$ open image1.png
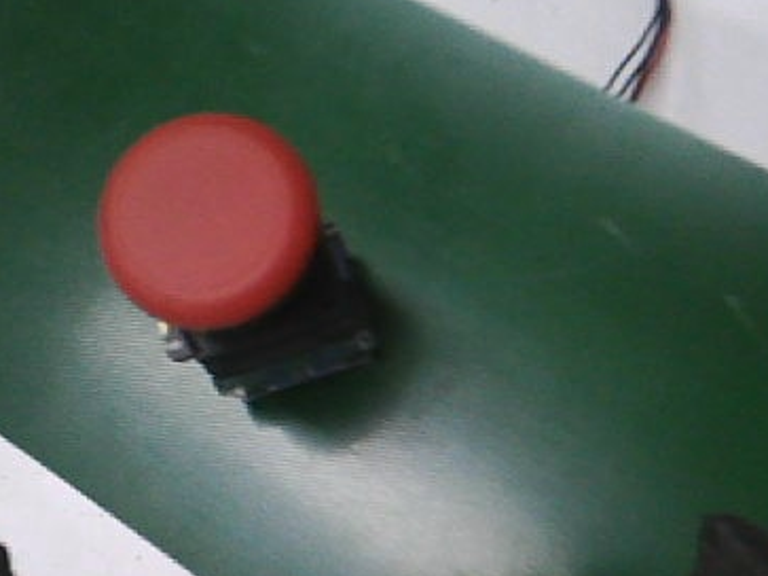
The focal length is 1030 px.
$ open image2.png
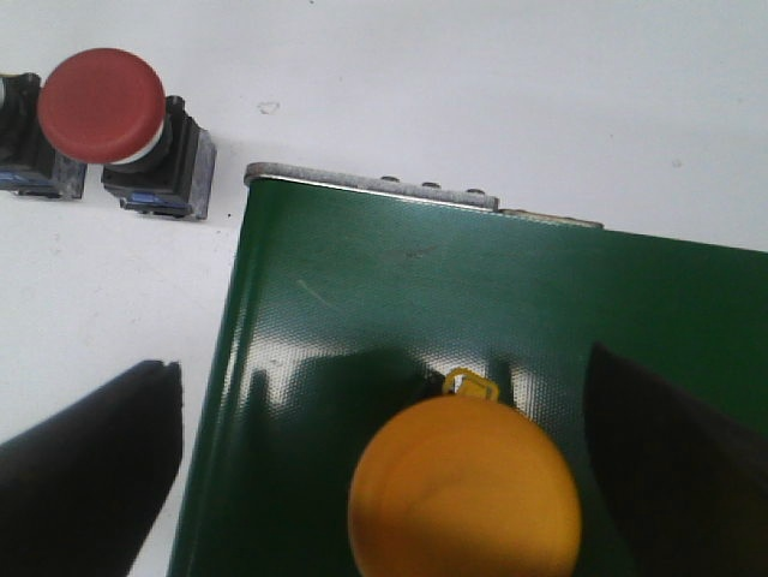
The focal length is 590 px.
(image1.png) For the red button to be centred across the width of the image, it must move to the right.
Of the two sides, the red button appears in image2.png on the left.
